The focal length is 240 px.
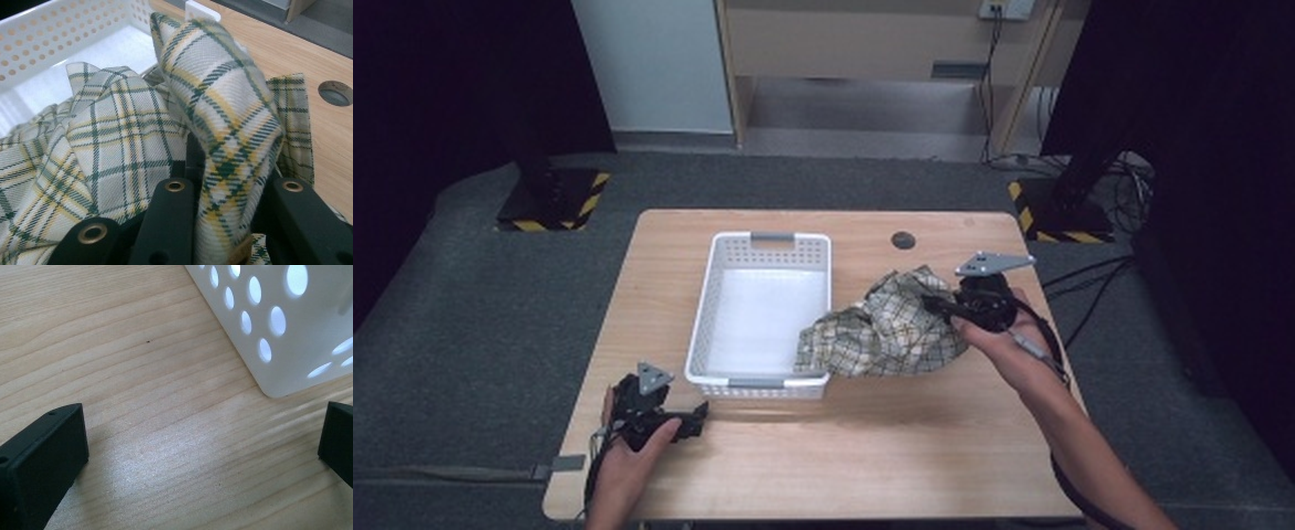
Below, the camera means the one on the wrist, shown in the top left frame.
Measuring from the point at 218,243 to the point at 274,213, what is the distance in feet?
0.065

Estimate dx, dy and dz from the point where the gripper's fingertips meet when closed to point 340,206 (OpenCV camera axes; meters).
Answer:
(0.147, 0.067, 0.116)

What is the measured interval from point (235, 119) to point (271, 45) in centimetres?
36.9

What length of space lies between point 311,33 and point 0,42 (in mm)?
1535

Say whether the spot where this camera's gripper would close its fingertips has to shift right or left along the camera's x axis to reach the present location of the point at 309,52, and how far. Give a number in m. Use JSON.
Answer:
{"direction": "right", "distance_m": 0.194}

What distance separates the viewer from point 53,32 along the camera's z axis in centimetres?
36.3

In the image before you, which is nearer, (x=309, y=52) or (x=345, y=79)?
(x=345, y=79)

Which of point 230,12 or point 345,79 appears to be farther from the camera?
point 230,12

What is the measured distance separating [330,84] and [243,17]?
0.660 feet

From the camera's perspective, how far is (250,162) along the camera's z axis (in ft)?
0.215

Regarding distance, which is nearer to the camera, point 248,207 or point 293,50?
point 248,207

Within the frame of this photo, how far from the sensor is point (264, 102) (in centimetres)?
7.1

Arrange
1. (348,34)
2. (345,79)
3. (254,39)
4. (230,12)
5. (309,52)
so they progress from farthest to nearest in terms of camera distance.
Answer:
(348,34), (230,12), (254,39), (309,52), (345,79)

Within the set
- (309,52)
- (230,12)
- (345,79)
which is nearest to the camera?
(345,79)

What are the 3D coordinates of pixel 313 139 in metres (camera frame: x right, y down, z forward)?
(0.166, 0.009, 0.274)

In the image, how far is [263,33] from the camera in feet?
1.313

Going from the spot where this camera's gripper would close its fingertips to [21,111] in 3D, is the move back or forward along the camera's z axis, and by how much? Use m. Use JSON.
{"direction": "forward", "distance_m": 0.233}

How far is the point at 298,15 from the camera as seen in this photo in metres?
1.473

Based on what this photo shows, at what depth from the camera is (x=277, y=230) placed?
6.8 cm

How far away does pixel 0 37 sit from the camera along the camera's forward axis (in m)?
0.324

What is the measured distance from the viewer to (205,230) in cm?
6.4

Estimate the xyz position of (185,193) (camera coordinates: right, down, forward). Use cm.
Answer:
(0.3, 1.8, 7.2)

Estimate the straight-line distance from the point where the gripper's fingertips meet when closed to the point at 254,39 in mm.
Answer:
346

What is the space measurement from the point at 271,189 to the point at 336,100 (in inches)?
12.21

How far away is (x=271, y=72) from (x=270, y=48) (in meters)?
0.056

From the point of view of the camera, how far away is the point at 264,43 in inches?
15.15

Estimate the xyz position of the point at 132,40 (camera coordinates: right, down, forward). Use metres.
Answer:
(-0.073, -0.158, 0.417)
